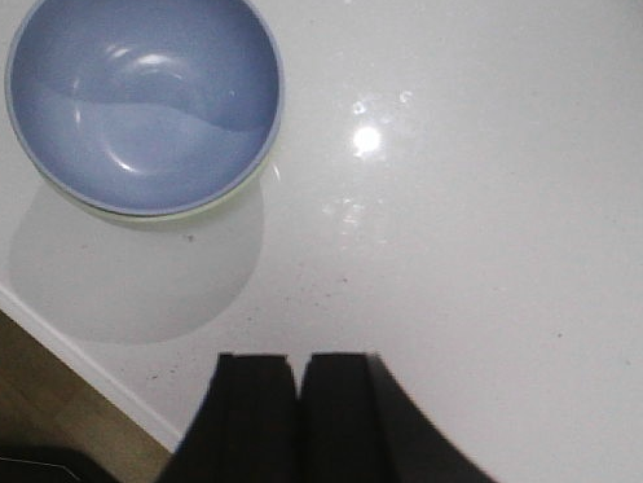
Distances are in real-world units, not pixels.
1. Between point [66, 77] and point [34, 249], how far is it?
9.7 centimetres
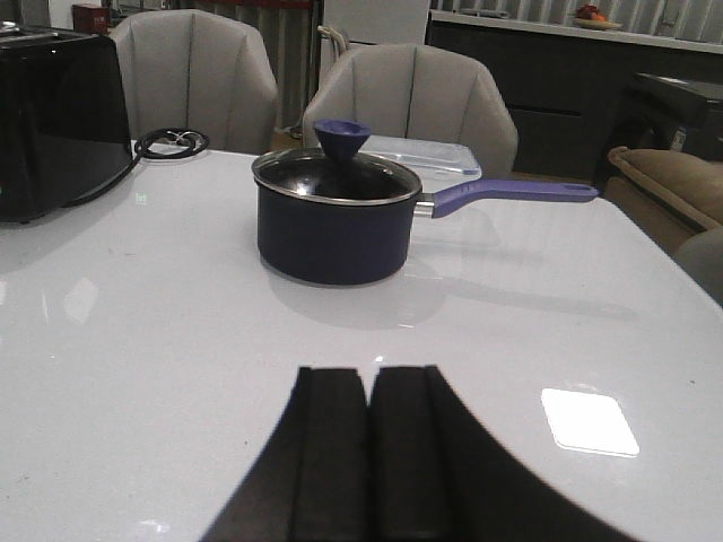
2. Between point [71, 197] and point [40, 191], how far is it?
5.4 centimetres
